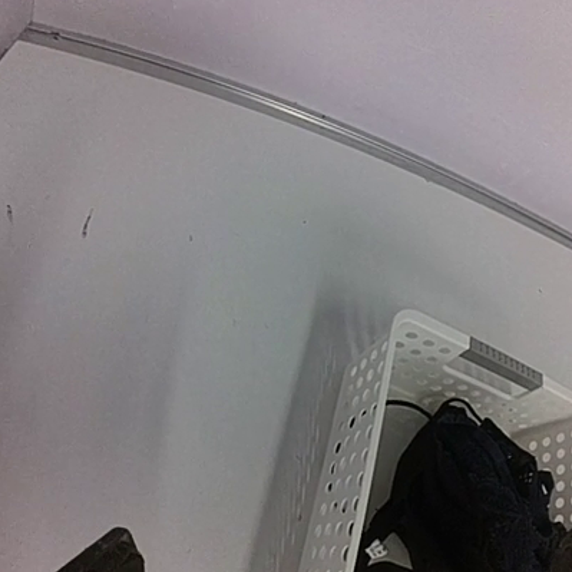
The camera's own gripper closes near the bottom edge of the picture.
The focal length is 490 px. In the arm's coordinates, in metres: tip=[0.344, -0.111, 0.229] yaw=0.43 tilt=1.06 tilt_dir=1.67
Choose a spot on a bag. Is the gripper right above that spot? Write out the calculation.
Bag: pixel (466, 509)
Going straight down, the gripper lands at: (171, 558)
Gap right in the image ≈ 0.145 m
Gap up in the image ≈ 0.034 m
Image right, in the arm's axes = (cos(yaw), sin(yaw)) = (cos(0.43), sin(0.43)) = (0.909, 0.417)
Image up, in the arm's axes = (-sin(yaw), cos(yaw)) = (-0.417, 0.909)
Move = gap right · image right + gap up · image up = 0.145 · (0.909, 0.417) + 0.034 · (-0.417, 0.909) = (0.118, 0.091) m
Goal = tip + move = (0.344, -0.111) + (0.118, 0.091) = (0.462, -0.020) m
Distance to move = √(0.118² + 0.091²) = 0.149 m
Lined up (within 0.02 m)? 0.149 ≥ 0.02, so no
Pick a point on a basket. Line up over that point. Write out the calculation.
Basket: pixel (427, 363)
Going straight down, the gripper lands at: (171, 558)
Gap right in the image ≈ 0.158 m
Gap up in the image ≈ 0.146 m
Image right, in the arm's axes = (cos(yaw), sin(yaw)) = (cos(0.43), sin(0.43)) = (0.909, 0.417)
Image up, in the arm's axes = (-sin(yaw), cos(yaw)) = (-0.417, 0.909)
Move = gap right · image right + gap up · image up = 0.158 · (0.909, 0.417) + 0.146 · (-0.417, 0.909) = (0.083, 0.199) m
Goal = tip + move = (0.344, -0.111) + (0.083, 0.199) = (0.427, 0.088) m
Distance to move = √(0.083² + 0.199²) = 0.216 m
Lined up before moving (within 0.02 m)? 0.216 ≥ 0.02, so no
